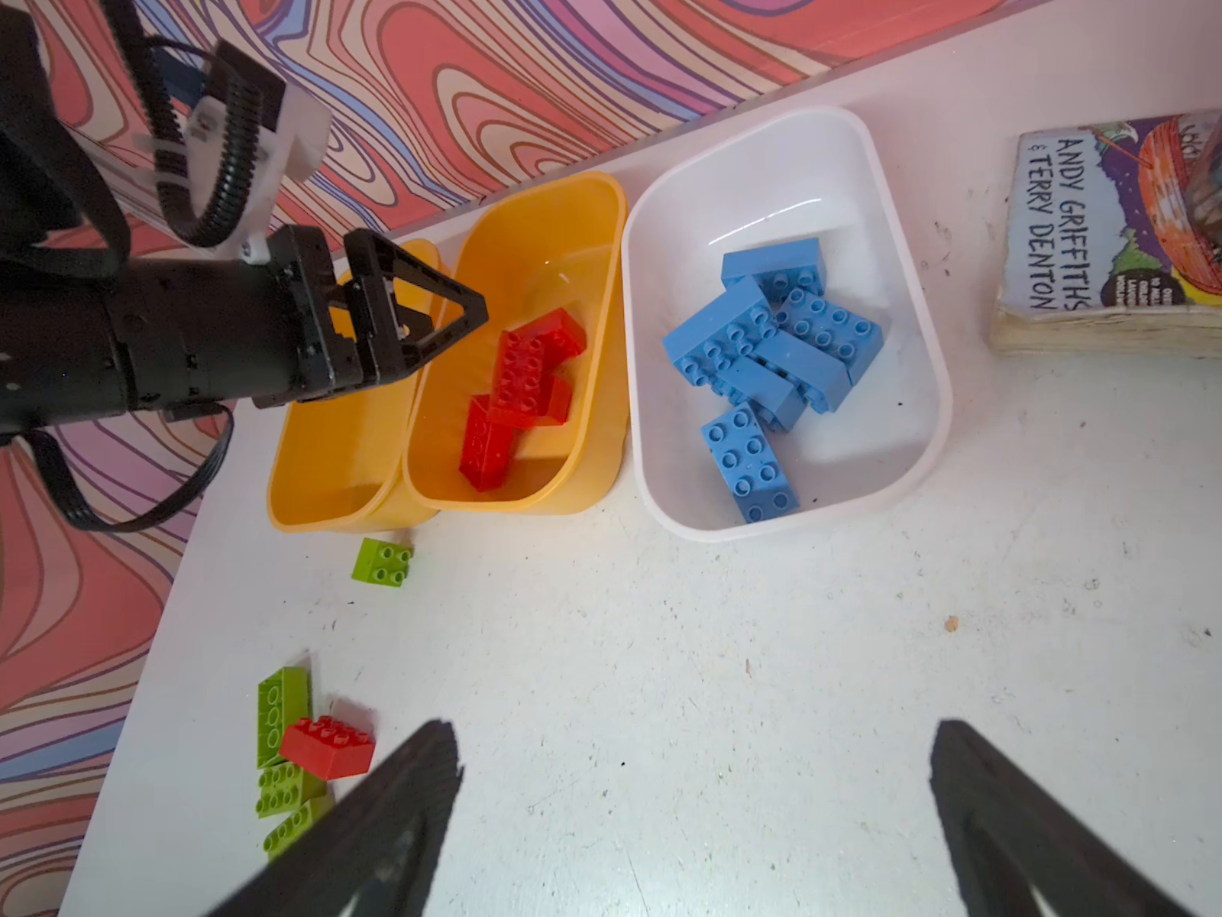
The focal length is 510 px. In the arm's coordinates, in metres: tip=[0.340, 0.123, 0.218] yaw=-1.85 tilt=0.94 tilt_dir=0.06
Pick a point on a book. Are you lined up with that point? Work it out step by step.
Book: at (1133, 238)
Spot straight below the gripper: (845, 709)
Error right in the image ~ 0.170 m
Error up in the image ~ 0.202 m
Image right, in the arm's axes = (cos(yaw), sin(yaw)) = (cos(-1.85), sin(-1.85)) = (-0.276, -0.961)
Image up, in the arm's axes = (-sin(yaw), cos(yaw)) = (0.961, -0.276)
Move = error right * image right + error up * image up = 0.170 * (-0.276, -0.961) + 0.202 * (0.961, -0.276) = (0.147, -0.219) m
New position = tip + move = (0.340, 0.123) + (0.147, -0.219) = (0.487, -0.096) m
Distance to move = sqrt(0.147**2 + (-0.219)**2) = 0.264 m
Lined up (within 0.02 m)? 0.264 >= 0.02, so no
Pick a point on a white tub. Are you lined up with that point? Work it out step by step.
White tub: at (787, 126)
Spot straight below the gripper: (845, 709)
Error right in the image ~ 0.014 m, ignoring height (the point only appears left of the landing spot because of the viewpoint)
Error up in the image ~ 0.317 m
Image right, in the arm's axes = (cos(yaw), sin(yaw)) = (cos(-1.85), sin(-1.85)) = (-0.276, -0.961)
Image up, in the arm's axes = (-sin(yaw), cos(yaw)) = (0.961, -0.276)
Move = error right * image right + error up * image up = 0.014 * (-0.276, -0.961) + 0.317 * (0.961, -0.276) = (0.301, -0.101) m
New position = tip + move = (0.340, 0.123) + (0.301, -0.101) = (0.641, 0.022) m
Distance to move = sqrt(0.301**2 + (-0.101)**2) = 0.317 m
Lined up (within 0.02 m)? 0.317 >= 0.02, so no
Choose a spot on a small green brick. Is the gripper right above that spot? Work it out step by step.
Small green brick: at (383, 561)
Spot straight below the gripper: (845, 709)
Error right in the image ~ -0.346 m
Error up in the image ~ 0.101 m
Image right, in the arm's axes = (cos(yaw), sin(yaw)) = (cos(-1.85), sin(-1.85)) = (-0.276, -0.961)
Image up, in the arm's axes = (-sin(yaw), cos(yaw)) = (0.961, -0.276)
Move = error right * image right + error up * image up = -0.346 * (-0.276, -0.961) + 0.101 * (0.961, -0.276) = (0.193, 0.305) m
New position = tip + move = (0.340, 0.123) + (0.193, 0.305) = (0.533, 0.428) m
Distance to move = sqrt(0.193**2 + 0.305**2) = 0.361 m
Lined up (within 0.02 m)? 0.361 >= 0.02, so no
